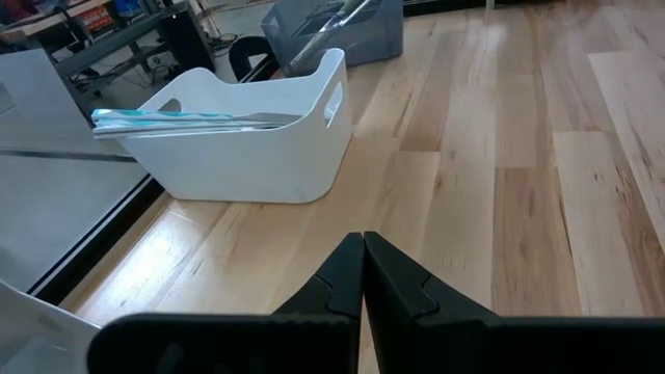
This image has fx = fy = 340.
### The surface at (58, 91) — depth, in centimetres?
274.8

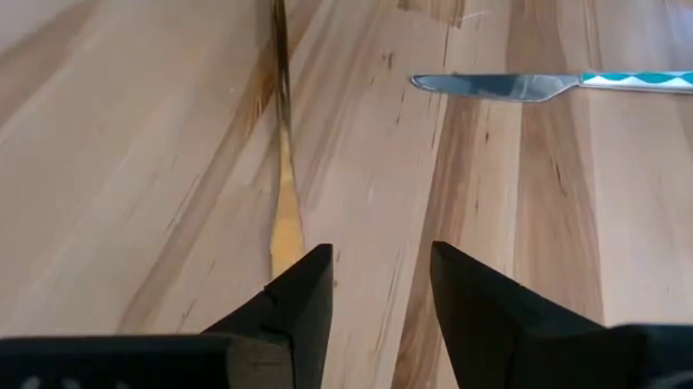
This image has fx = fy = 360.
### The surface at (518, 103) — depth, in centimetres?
21.2

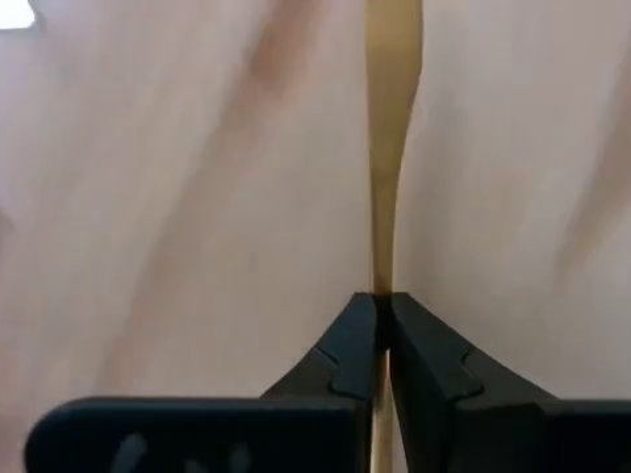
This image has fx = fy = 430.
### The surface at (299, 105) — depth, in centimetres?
11.2

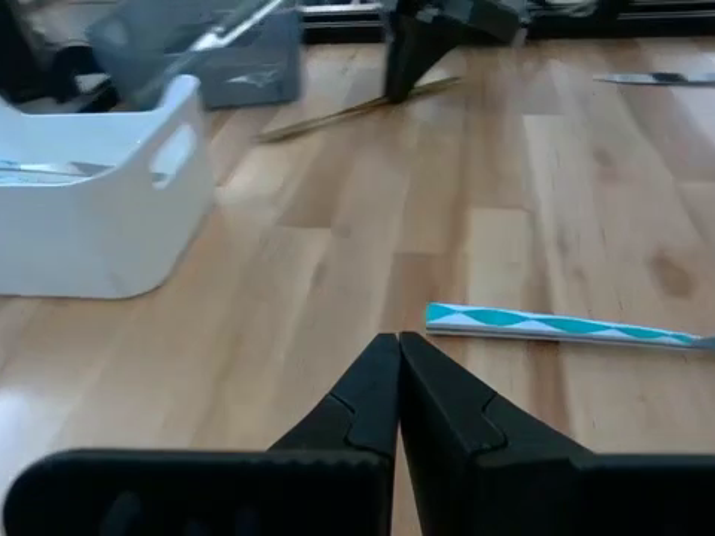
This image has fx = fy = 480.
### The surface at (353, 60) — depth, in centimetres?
54.9

